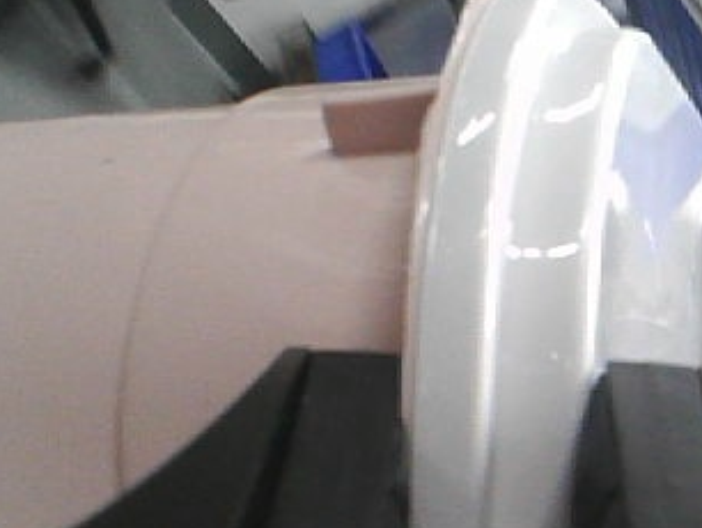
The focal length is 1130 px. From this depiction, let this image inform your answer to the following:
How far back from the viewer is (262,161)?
158mm

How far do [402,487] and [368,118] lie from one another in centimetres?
6.3

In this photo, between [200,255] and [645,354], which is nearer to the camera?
[645,354]

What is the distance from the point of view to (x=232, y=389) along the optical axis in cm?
13.9

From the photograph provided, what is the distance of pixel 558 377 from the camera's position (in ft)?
0.350

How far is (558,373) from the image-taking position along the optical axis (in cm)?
10.7

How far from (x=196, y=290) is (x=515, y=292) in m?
0.052

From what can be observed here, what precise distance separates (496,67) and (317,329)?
1.44 inches

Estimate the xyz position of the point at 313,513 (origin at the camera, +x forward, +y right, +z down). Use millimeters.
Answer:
(92, -3, 20)

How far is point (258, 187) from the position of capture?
15.3 centimetres

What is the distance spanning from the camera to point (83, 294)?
0.157 m

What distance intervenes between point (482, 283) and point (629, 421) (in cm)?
1.9

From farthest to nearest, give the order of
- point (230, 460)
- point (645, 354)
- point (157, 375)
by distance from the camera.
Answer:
point (157, 375), point (645, 354), point (230, 460)

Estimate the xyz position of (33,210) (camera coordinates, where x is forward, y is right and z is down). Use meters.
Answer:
(0.175, -0.047, -0.008)

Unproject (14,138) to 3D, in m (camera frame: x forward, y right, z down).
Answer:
(0.201, -0.057, -0.022)

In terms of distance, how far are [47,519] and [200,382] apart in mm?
27

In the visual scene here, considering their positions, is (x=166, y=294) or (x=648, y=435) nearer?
(x=648, y=435)

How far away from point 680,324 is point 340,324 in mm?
40

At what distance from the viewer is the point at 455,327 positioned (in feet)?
0.353

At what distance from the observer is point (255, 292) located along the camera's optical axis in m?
0.140

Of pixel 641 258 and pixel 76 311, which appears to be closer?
pixel 641 258

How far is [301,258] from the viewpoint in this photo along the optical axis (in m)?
0.139

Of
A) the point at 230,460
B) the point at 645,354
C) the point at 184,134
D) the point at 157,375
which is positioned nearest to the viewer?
the point at 230,460
